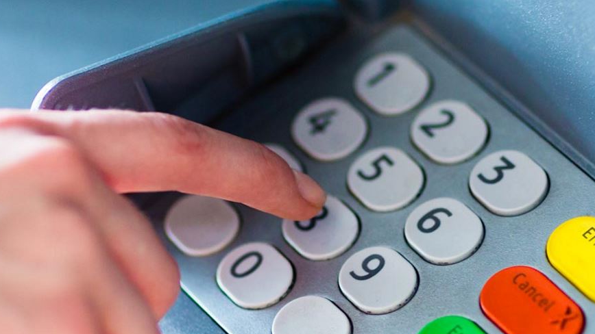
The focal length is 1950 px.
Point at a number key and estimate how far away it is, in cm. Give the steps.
Pixel: (444, 231)
Endpoints: (406, 227), (482, 236)
Size in pixels = sqrt((482 - 406)^2 + (236 - 227)^2) = 77 px
Actual size: about 1.8 cm
Depth = focal length * actual size / size in pixels = 1950 * 1.8 / 77 = 45.6 cm
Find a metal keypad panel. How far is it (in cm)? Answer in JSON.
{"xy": [419, 259], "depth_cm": 46.2}
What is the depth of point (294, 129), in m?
0.497
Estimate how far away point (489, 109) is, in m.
0.484
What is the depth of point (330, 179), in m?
0.485
